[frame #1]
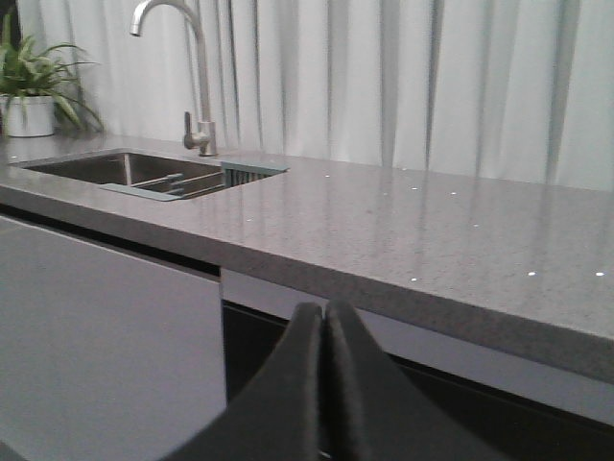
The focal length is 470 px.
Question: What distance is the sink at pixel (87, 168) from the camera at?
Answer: The range from the camera to the sink at pixel (87, 168) is 132 cm.

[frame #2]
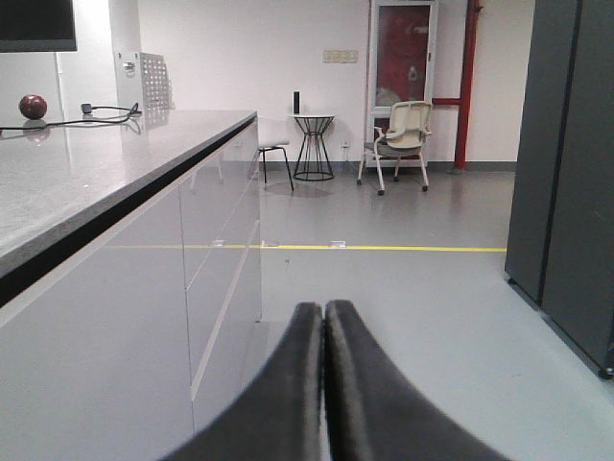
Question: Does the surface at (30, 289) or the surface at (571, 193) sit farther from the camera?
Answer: Of the pair the surface at (30, 289) and the surface at (571, 193), the one farther out is the surface at (571, 193).

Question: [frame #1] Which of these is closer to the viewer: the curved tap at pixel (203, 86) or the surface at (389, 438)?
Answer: In the depth comparison of the curved tap at pixel (203, 86) and the surface at (389, 438), the closer one is the surface at (389, 438).

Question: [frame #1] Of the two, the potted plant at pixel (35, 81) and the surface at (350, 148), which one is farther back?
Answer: Comparing the surface at (350, 148) and the potted plant at pixel (35, 81), the more distant object is the potted plant at pixel (35, 81).

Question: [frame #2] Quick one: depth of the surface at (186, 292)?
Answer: In camera coordinates, the surface at (186, 292) has a depth of 85 cm.

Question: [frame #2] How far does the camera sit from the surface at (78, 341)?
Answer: The surface at (78, 341) sits 46 cm from the camera.

